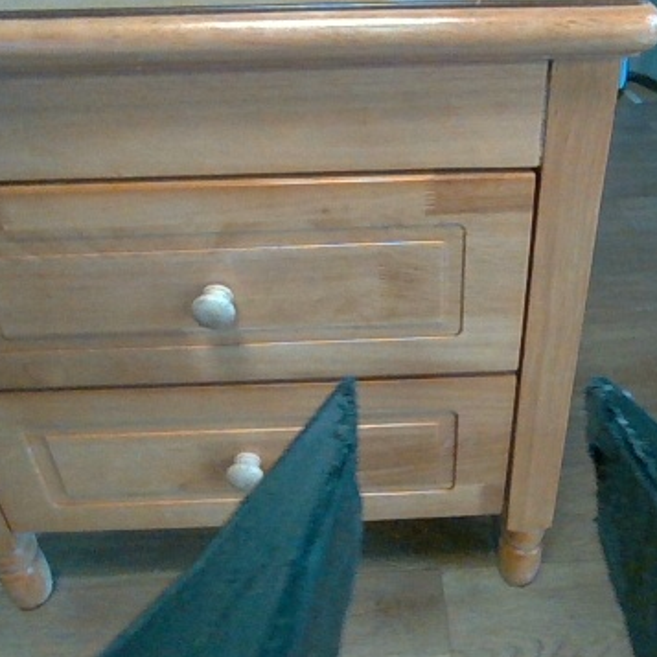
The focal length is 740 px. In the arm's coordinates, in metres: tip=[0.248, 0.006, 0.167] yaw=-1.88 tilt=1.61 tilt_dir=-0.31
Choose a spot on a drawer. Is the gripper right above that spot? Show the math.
Drawer: pixel (326, 276)
Going straight down, the gripper lands: below the image
Error right in the image ≈ -0.059 m
Error up in the image ≈ 0.292 m
Image right, in the arm's axes = (cos(yaw), sin(yaw)) = (cos(-1.88), sin(-1.88)) = (-0.304, -0.953)
Image up, in the arm's axes = (-sin(yaw), cos(yaw)) = (0.953, -0.304)
Move = error right * image right + error up * image up = -0.059 * (-0.304, -0.953) + 0.292 * (0.953, -0.304) = (0.296, -0.033) m
Target = tip + move = (0.248, 0.006) + (0.296, -0.033) = (0.544, -0.027) m
Distance to move = sqrt(0.296^2 + (-0.033)^2) = 0.298 m
Lined up (within 0.02 m)? 0.298 >= 0.02, so no
